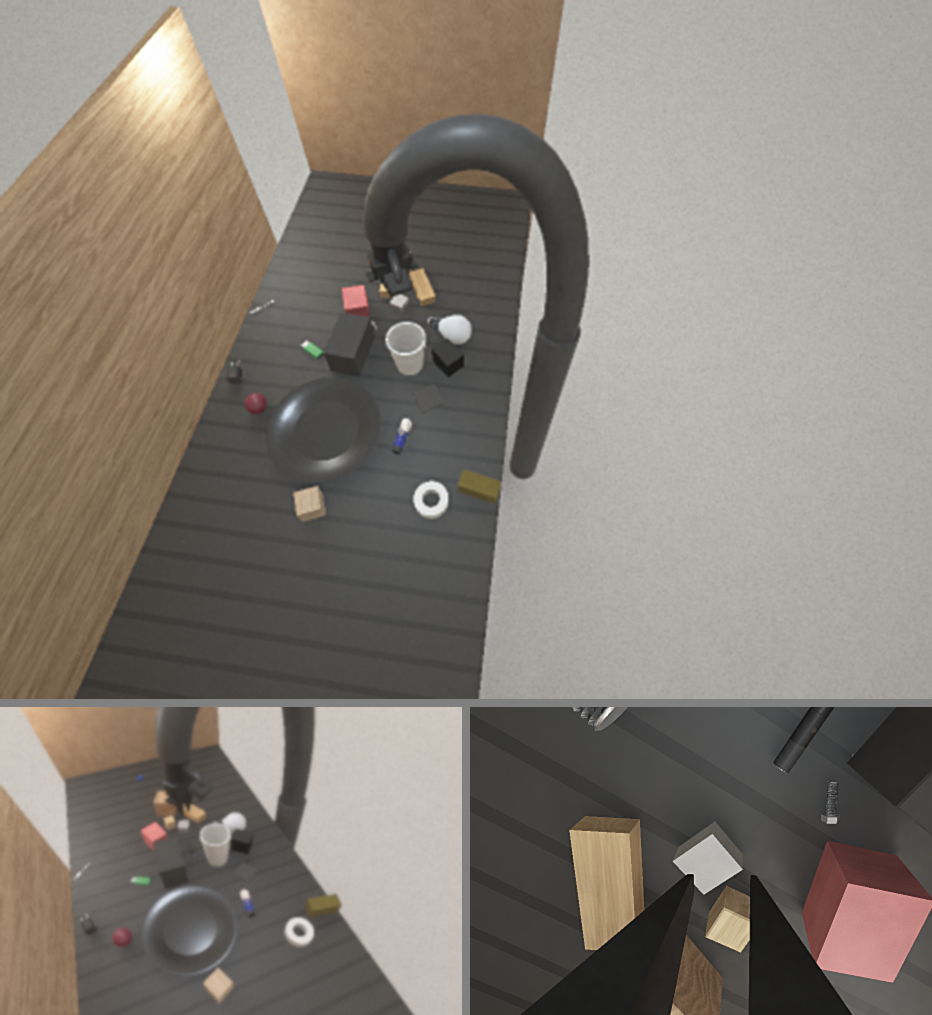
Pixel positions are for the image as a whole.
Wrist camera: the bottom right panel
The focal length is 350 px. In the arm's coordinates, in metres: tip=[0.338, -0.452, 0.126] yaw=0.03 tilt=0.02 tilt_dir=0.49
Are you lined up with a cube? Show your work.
Cube: pixel (730, 919)
Going straight down, the gripper lands at: (731, 801)
Offset right in the image ≈ 0.000 m
Offset up in the image ≈ -0.065 m
Image right, in the arm's axes = (cos(yaw), sin(yaw)) = (cos(0.03), sin(0.03)) = (1.000, 0.030)
Image up, in the arm's axes = (-sin(yaw), cos(yaw)) = (-0.030, 1.000)
Move = offset right × image right + offset up × image up = 0.000 × (1.000, 0.030) + (-0.065) × (-0.030, 1.000) = (0.002, -0.065) m
Target = tip + move = (0.338, -0.452) + (0.002, -0.065) = (0.340, -0.517) m
Length of the move = √(0.002² + (-0.065)²) = 0.065 m
Lined up (within 0.02 m)? 0.065 ≥ 0.02, so no
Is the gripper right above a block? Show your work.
Block: pixel (709, 858)
Going straight down, the gripper lands at: (731, 801)
Offset right in the image ≈ -0.012 m
Offset up in the image ≈ -0.028 m
Image right, in the arm's axes = (cos(yaw), sin(yaw)) = (cos(0.03), sin(0.03)) = (1.000, 0.030)
Image up, in the arm's axes = (-sin(yaw), cos(yaw)) = (-0.030, 1.000)
Move = offset right × image right + offset up × image up = -0.012 × (1.000, 0.030) + (-0.028) × (-0.030, 1.000) = (-0.011, -0.028) m
Target = tip + move = (0.338, -0.452) + (-0.011, -0.028) = (0.327, -0.480) m
Length of the move = √((-0.011)² + (-0.028)²) = 0.030 m
Lined up (within 0.02 m)? 0.030 ≥ 0.02, so no
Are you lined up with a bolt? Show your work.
Bolt: pixel (831, 804)
Going straight down, the gripper lands at: (731, 801)
Offset right in the image ≈ 0.057 m
Offset up in the image ≈ 0.001 m
Image right, in the arm's axes = (cos(yaw), sin(yaw)) = (cos(0.03), sin(0.03)) = (1.000, 0.030)
Image up, in the arm's axes = (-sin(yaw), cos(yaw)) = (-0.030, 1.000)
Move = offset right × image right + offset up × image up = 0.057 × (1.000, 0.030) + 0.001 × (-0.030, 1.000) = (0.057, 0.003) m
Target = tip + move = (0.338, -0.452) + (0.057, 0.003) = (0.395, -0.449) m
Length of the move = √(0.057² + 0.003²) = 0.057 m
Lined up (within 0.02 m)? 0.057 ≥ 0.02, so no
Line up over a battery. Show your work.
Battery: pixel (805, 731)
Going straight down, the gripper lands at: (731, 801)
Offset right in the image ≈ 0.039 m
Offset up in the image ≈ 0.043 m
Image right, in the arm's axes = (cos(yaw), sin(yaw)) = (cos(0.03), sin(0.03)) = (1.000, 0.030)
Image up, in the arm's axes = (-sin(yaw), cos(yaw)) = (-0.030, 1.000)
Move = offset right × image right + offset up × image up = 0.039 × (1.000, 0.030) + 0.043 × (-0.030, 1.000) = (0.038, 0.044) m
Target = tip + move = (0.338, -0.452) + (0.038, 0.044) = (0.376, -0.408) m
Length of the move = √(0.038² + 0.044²) = 0.058 m
Already lined up (within 0.02 m)? 0.058 ≥ 0.02, so no
